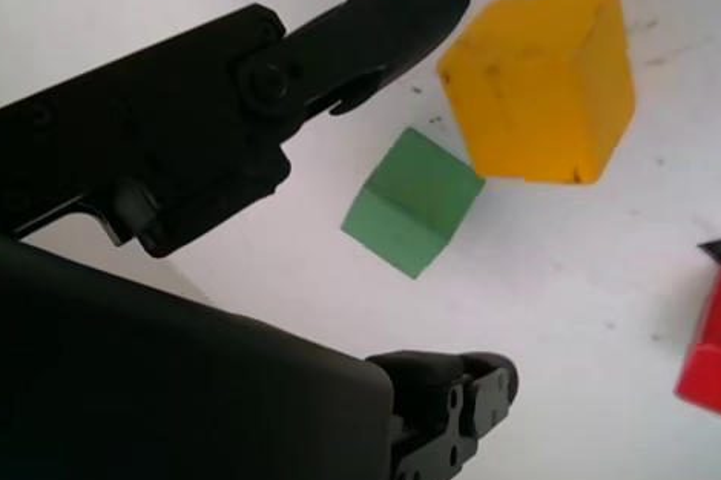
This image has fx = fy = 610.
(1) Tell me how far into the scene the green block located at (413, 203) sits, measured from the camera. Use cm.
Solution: Somewhere near 28.9 cm.
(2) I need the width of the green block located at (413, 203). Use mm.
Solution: 49 mm, roughly.
